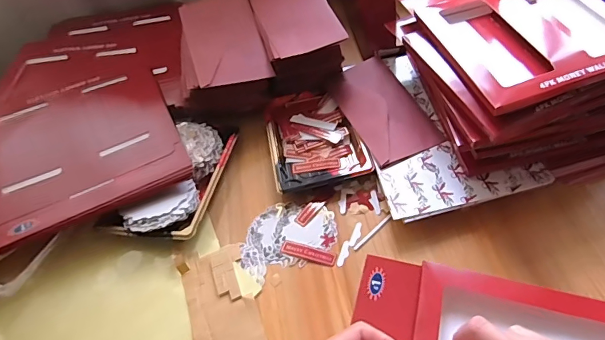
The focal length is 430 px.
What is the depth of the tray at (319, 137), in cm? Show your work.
Opposite edges: (275, 178), (371, 157)
Real size ≈ 12.6 cm
Size in the image = √((371 - 275)² + (178 - 157)²) = 98 px
Distance from the camera = focal length × real size / size in the image = 430 × 12.6 / 98 = 55.3 cm
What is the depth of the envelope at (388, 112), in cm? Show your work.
Opposite edges: (353, 65), (414, 155)
Real size ≈ 14.0 cm
Size in the image = √((414 - 353)² + (155 - 65)²) = 109 px
Distance from the camera = focal length × real size / size in the image = 430 × 14.0 / 109 = 55.2 cm
